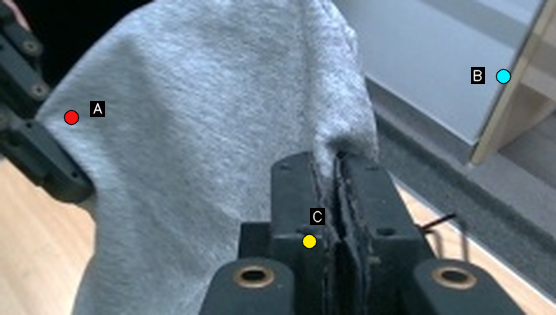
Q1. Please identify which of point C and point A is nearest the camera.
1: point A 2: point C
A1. 2

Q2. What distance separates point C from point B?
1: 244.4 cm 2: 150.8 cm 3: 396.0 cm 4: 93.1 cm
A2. 2

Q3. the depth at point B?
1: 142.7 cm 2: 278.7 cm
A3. 1

